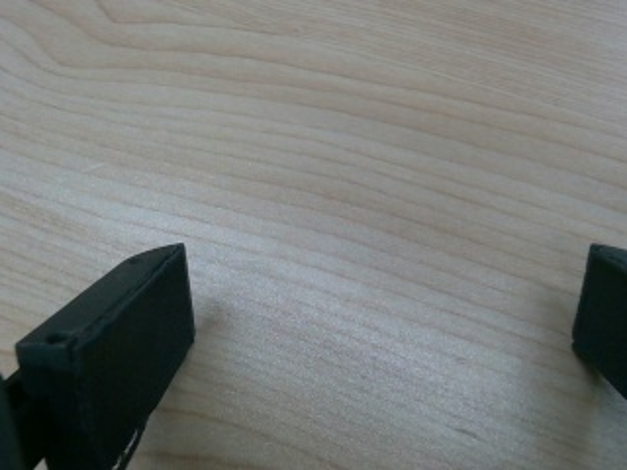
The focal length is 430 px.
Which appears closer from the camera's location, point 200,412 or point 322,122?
point 200,412

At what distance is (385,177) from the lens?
0.121m

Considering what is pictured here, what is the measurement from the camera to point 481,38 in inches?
5.61

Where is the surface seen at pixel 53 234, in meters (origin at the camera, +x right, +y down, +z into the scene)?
(-0.070, 0.000, 0.120)

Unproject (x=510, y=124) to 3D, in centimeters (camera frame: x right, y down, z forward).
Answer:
(6.1, -3.4, 12.7)

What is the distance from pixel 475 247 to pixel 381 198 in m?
0.029

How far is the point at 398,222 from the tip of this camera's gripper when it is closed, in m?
0.014

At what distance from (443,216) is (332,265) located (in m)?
0.034

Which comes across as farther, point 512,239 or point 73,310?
point 512,239

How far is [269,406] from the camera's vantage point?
97mm

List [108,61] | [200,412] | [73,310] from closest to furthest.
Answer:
[73,310] → [200,412] → [108,61]

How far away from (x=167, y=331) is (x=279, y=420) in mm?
34

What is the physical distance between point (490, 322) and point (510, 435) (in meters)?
0.026

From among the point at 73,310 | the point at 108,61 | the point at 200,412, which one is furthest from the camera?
the point at 108,61

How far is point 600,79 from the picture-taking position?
0.132 m

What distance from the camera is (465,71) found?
13.6cm

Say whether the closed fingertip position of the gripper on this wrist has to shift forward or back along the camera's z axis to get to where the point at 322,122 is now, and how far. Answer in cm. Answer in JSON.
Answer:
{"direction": "forward", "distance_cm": 1.9}

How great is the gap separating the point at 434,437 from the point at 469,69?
0.367 feet

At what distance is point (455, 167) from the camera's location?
0.121 metres

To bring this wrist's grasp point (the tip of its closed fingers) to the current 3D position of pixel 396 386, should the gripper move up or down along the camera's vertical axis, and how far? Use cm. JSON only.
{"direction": "down", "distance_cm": 2.7}

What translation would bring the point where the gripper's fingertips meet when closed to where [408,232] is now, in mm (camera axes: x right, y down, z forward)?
(8, -9, 2)

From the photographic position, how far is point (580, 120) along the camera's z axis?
0.126 metres

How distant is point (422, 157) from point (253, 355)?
0.237 feet

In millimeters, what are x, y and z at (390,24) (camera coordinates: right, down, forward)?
(27, -74, 148)

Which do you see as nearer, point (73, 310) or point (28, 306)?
point (73, 310)

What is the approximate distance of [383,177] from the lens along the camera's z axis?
0.121m

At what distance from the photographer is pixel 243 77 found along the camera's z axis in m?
0.140
